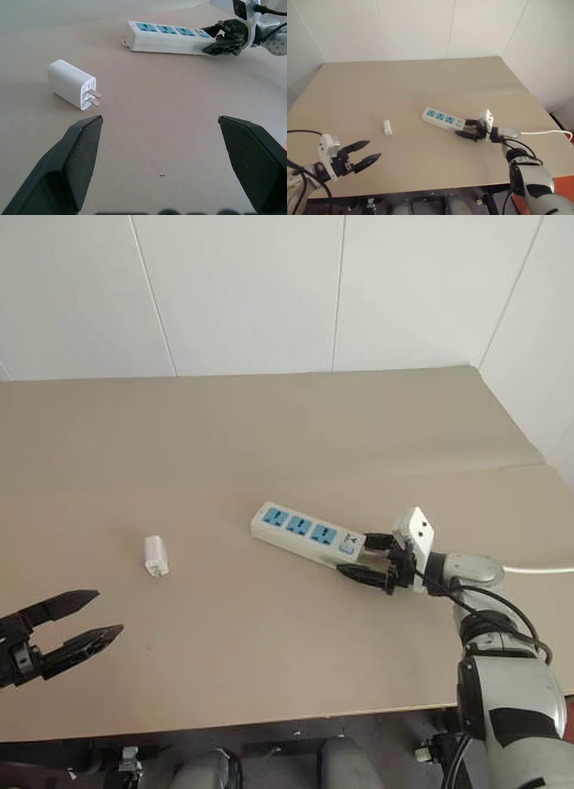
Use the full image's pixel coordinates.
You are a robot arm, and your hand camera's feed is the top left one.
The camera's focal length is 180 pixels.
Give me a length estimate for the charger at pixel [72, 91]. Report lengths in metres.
0.059 m
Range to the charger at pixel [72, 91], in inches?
7.5 in
